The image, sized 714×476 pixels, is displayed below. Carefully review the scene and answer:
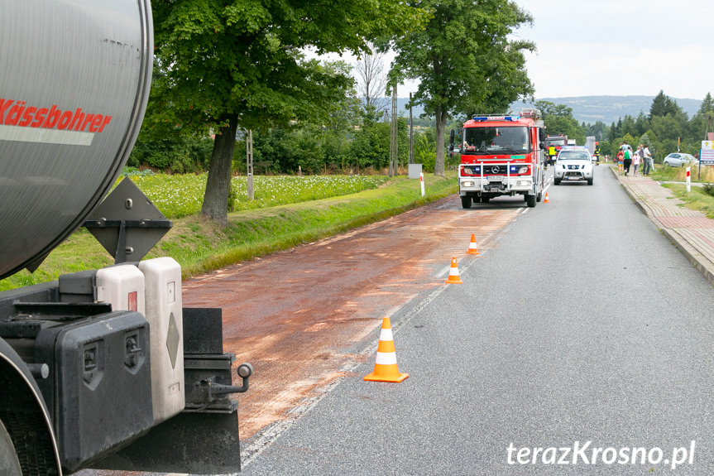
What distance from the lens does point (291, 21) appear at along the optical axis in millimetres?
15953

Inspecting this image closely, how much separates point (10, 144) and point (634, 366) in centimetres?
590

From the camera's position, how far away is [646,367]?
721 cm

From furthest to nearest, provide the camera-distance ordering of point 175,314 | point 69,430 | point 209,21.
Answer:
1. point 209,21
2. point 175,314
3. point 69,430

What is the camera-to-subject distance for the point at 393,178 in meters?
43.9

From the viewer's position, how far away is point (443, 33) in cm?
4262

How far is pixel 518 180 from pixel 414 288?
16.0 meters

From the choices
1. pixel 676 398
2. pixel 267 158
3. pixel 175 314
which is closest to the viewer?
pixel 175 314

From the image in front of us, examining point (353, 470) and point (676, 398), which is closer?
point (353, 470)

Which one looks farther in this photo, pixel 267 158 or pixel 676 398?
pixel 267 158

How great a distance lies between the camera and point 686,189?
1292 inches

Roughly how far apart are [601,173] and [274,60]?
155 feet

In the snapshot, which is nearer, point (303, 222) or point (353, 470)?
point (353, 470)

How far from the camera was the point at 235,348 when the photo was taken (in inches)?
310

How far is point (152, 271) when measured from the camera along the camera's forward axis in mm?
3777

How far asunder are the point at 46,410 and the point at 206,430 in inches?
46.4

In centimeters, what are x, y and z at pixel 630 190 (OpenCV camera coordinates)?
(1213, -209, 3497)

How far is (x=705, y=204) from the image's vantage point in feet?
82.2

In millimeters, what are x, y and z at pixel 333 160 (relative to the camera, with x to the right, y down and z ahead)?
(-1781, -5980, 60719)

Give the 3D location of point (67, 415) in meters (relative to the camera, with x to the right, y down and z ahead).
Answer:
(-1.13, 0.69, 3.08)

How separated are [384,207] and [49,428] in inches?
999

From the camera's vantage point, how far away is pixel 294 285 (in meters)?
12.0

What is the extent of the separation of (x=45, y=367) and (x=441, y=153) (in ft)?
147
